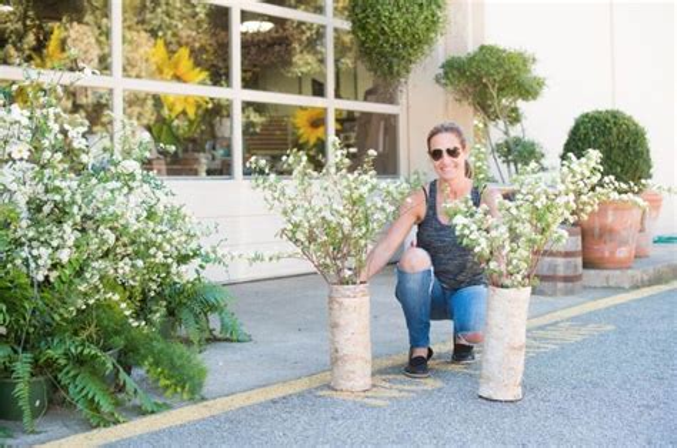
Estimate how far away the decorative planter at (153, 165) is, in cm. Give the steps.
Opposite edges: (143, 165), (167, 165)
Physical size ≈ 19.2 cm
Size in pixels = 167 - 143 = 24 px
Focal length ≈ 890 px
Distance = focal length · physical size / size in pixels = 890 · 19.2 / 24 = 712.0 cm
